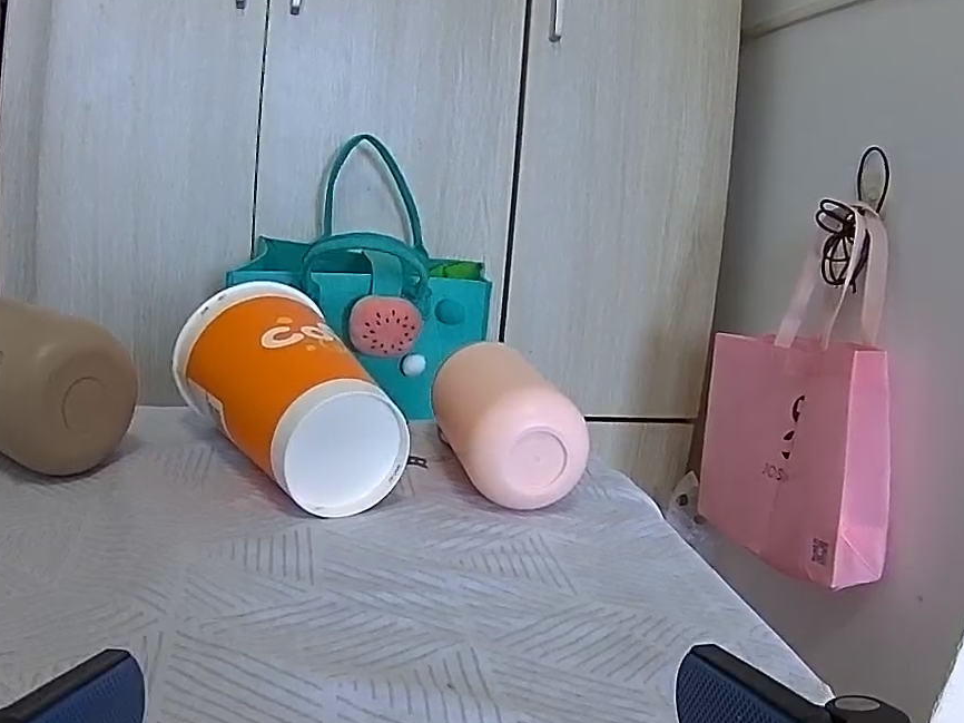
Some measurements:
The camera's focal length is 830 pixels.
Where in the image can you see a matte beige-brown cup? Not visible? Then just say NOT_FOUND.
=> [31, 383]
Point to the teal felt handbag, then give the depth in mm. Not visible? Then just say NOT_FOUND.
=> [371, 272], 925 mm
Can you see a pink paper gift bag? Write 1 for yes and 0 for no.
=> 1
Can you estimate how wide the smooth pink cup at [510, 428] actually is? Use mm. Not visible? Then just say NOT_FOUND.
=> 56 mm.
